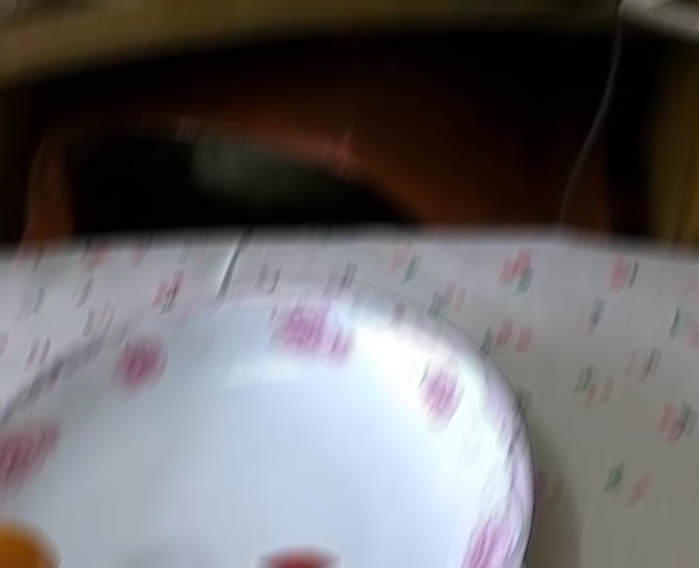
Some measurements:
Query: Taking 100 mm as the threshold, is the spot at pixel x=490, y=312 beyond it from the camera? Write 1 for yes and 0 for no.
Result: 1
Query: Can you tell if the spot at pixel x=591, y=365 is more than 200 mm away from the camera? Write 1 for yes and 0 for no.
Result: 1
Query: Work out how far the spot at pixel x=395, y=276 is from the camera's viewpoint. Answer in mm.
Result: About 327 mm
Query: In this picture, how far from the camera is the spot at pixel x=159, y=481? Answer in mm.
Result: About 236 mm
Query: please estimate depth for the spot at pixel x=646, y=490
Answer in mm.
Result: About 219 mm
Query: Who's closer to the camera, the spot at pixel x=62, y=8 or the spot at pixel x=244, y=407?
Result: The spot at pixel x=244, y=407
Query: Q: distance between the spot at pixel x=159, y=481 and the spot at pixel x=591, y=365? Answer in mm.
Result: About 164 mm
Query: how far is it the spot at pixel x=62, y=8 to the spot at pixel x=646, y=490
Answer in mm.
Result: About 318 mm
